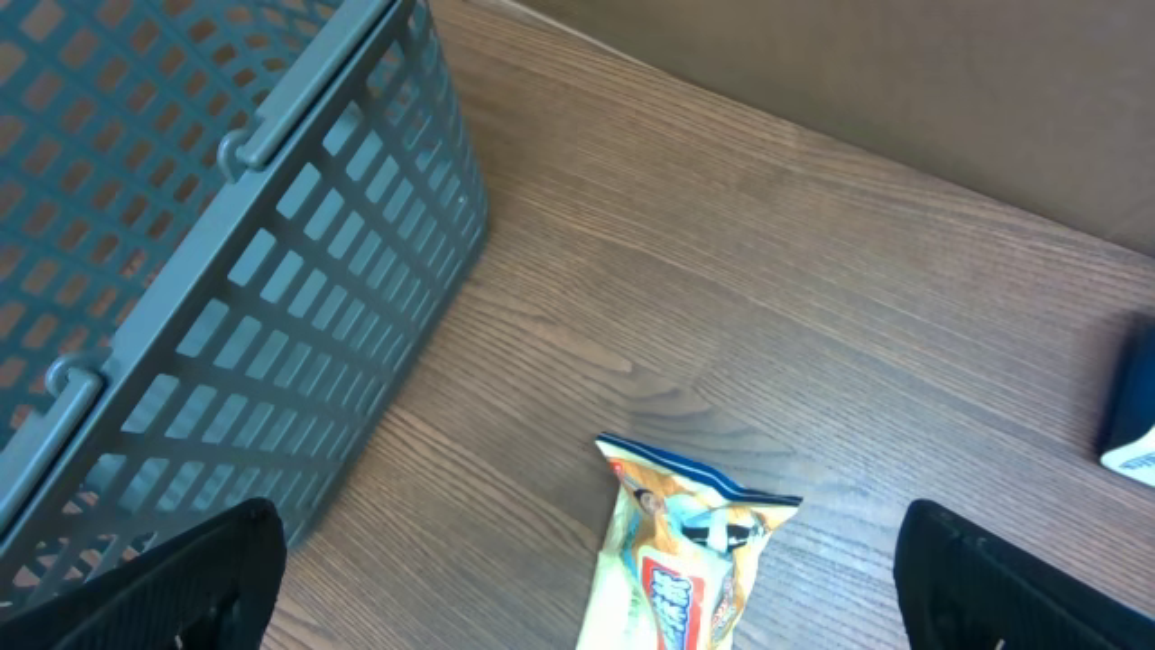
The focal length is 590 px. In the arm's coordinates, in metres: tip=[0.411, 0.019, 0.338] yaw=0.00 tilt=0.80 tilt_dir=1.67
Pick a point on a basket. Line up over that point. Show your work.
Basket: at (242, 192)
Going straight down, the gripper lands at: (626, 534)
Offset right in the picture ≈ -0.135 m
Offset up in the picture ≈ 0.120 m
Picture right, in the arm's axes = (cos(yaw), sin(yaw)) = (cos(0.00), sin(0.00)) = (1.000, 0.000)
Picture up, in the arm's axes = (-sin(yaw), cos(yaw)) = (0.000, 1.000)
Move = offset right × picture right + offset up × picture up = -0.135 × (1.000, 0.000) + 0.120 × (0.000, 1.000) = (-0.135, 0.120) m
New position = tip + move = (0.411, 0.019) + (-0.135, 0.120) = (0.276, 0.139) m
Length of the move = √((-0.135)² + 0.120²) = 0.181 m
Lined up before moving (within 0.02 m)? 0.181 ≥ 0.02, so no
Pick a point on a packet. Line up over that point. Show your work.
Packet: at (692, 524)
Going straight down, the gripper lands at: (626, 534)
Offset right in the picture ≈ 0.042 m
Offset up in the picture ≈ 0.005 m
Picture right, in the arm's axes = (cos(yaw), sin(yaw)) = (cos(0.00), sin(0.00)) = (1.000, 0.000)
Picture up, in the arm's axes = (-sin(yaw), cos(yaw)) = (0.000, 1.000)
Move = offset right × picture right + offset up × picture up = 0.042 × (1.000, 0.000) + 0.005 × (0.000, 1.000) = (0.042, 0.005) m
New position = tip + move = (0.411, 0.019) + (0.042, 0.005) = (0.453, 0.024) m
Length of the move = √(0.042² + 0.005²) = 0.042 m
Lined up before moving (within 0.02 m)? 0.042 ≥ 0.02, so no
